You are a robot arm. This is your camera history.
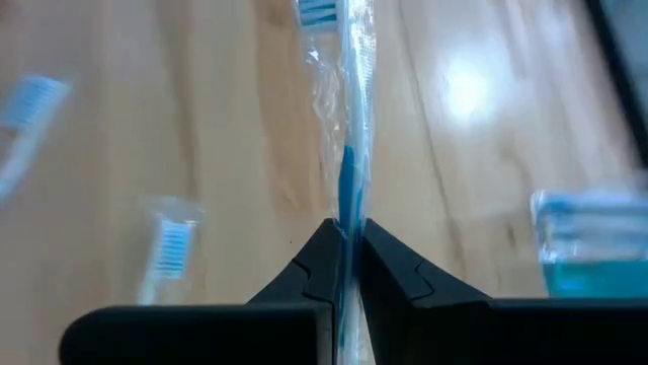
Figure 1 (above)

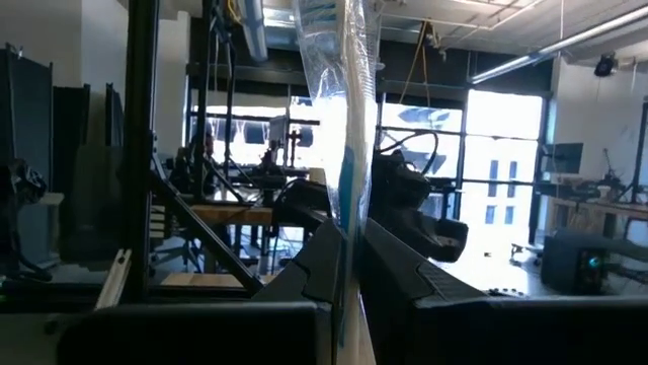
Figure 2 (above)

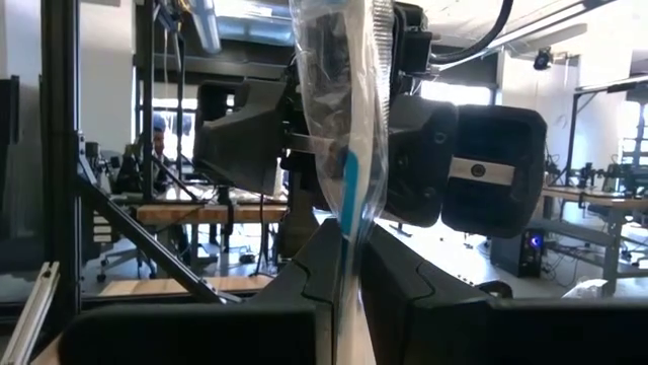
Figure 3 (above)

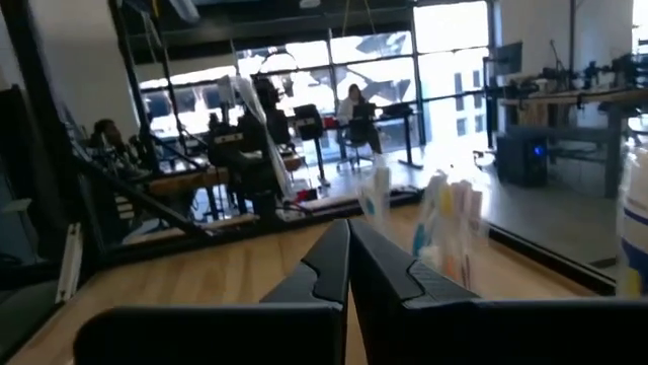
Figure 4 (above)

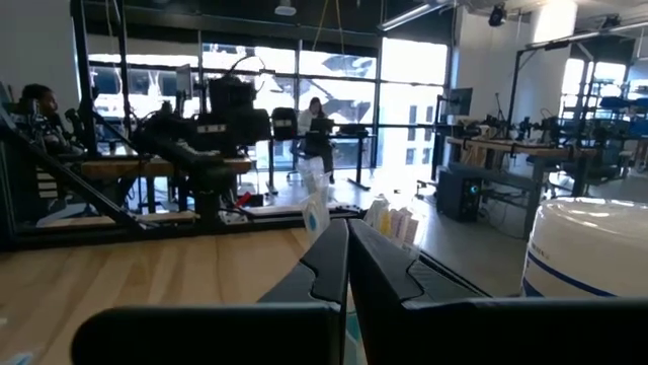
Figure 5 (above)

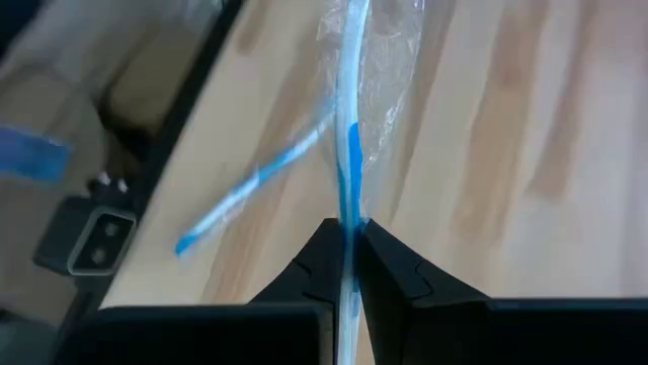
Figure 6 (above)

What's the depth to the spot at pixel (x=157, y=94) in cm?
The spot at pixel (x=157, y=94) sits about 27.5cm away.
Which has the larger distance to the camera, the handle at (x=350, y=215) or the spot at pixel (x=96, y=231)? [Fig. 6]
The spot at pixel (x=96, y=231) lies farther out.
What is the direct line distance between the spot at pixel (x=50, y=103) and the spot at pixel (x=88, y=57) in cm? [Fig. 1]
The distance is about 3.3cm.
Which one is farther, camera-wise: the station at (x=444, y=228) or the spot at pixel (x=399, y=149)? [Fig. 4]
Looks like the spot at pixel (x=399, y=149).
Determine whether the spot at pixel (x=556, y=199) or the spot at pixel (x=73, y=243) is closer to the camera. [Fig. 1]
Closer: the spot at pixel (x=73, y=243)
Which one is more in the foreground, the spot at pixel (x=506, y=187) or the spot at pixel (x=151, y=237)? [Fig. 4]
Going with the spot at pixel (x=151, y=237).
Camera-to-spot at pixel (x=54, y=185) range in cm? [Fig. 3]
46.7cm.
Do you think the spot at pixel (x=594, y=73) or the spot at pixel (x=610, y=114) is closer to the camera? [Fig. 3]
The spot at pixel (x=610, y=114), I think.
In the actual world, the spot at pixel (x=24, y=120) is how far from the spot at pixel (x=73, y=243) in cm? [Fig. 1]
I get 6.6cm.
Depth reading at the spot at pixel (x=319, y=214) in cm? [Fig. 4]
It's 74.6cm away.
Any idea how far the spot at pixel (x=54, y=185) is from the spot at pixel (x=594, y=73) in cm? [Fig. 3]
approx 571.0cm
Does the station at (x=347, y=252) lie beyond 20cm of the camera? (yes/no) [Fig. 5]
no
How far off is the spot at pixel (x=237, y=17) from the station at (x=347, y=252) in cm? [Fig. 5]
Roughly 457.9cm in a straight line.
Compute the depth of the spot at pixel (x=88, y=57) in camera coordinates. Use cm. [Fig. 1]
I'd estimate 18.1cm.
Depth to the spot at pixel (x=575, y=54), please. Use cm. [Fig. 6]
It's about 29.3cm away.
